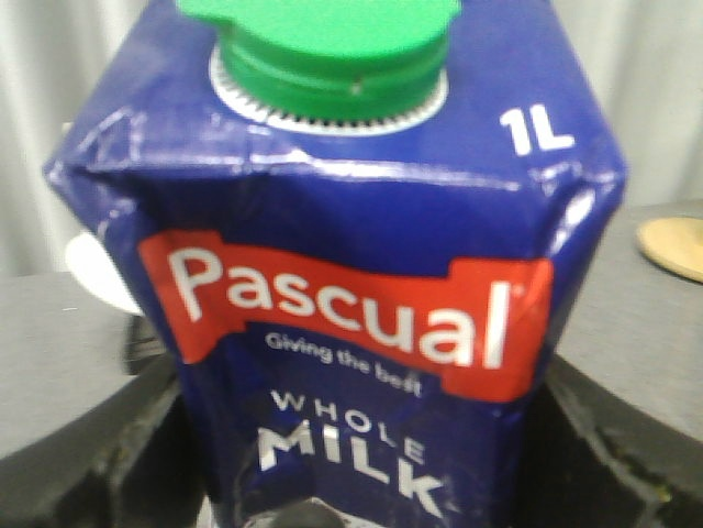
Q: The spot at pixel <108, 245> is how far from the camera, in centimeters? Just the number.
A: 6.1
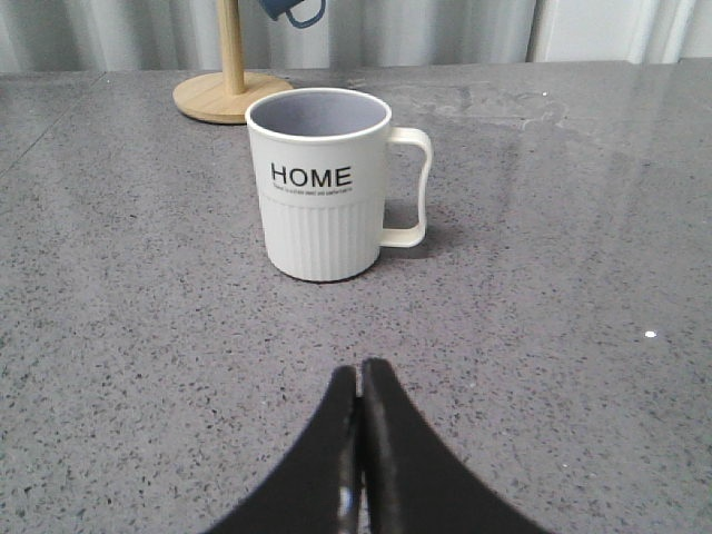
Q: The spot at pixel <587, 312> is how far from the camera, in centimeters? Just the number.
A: 32.2
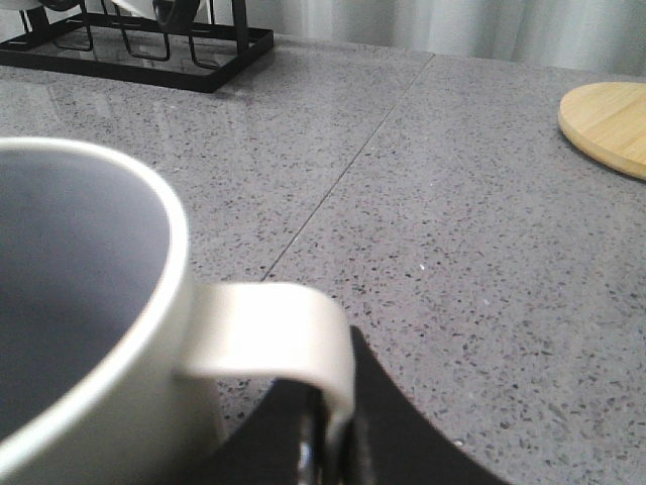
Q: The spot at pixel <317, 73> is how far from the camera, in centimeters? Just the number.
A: 42.7
